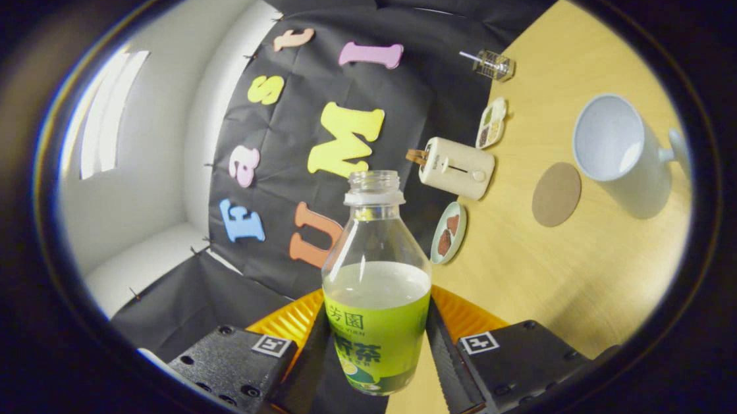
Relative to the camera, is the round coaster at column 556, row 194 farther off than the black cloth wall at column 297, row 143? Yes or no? No
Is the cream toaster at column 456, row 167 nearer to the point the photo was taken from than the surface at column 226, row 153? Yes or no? Yes
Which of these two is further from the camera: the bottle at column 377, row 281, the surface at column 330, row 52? surface at column 330, row 52
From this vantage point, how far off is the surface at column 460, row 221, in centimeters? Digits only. 51.5
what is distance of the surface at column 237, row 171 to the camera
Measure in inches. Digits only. 40.5
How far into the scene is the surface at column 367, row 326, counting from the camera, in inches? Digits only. 3.5
